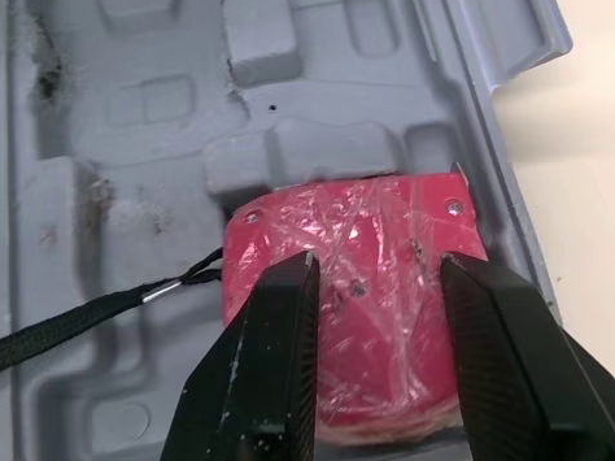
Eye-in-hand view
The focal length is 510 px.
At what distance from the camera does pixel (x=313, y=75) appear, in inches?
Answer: about 5.5 in
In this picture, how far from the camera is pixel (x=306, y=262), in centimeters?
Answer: about 9.2 cm
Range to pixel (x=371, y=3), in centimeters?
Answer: about 14.8 cm
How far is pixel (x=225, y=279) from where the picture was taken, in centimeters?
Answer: about 11.1 cm
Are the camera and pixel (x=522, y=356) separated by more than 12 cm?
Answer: no
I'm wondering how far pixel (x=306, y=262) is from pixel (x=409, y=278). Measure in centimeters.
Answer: about 2.5 cm
